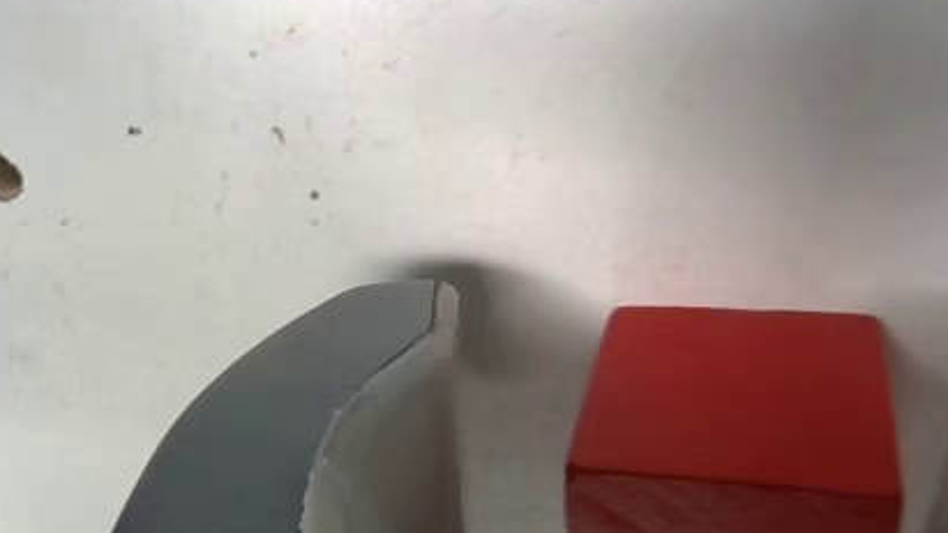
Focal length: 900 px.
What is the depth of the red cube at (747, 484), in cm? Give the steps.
Real size ≈ 3.8 cm
Edge pixels: (568, 479), (898, 490)
Size in pixels = sqrt((898 - 568)^2 + (490 - 479)^2) = 330 px
Depth = focal length * real size / size in pixels = 900 * 3.8 / 330 = 10.4 cm
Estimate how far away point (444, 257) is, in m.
0.15
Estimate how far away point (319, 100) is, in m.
0.14
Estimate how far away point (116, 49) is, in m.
0.14
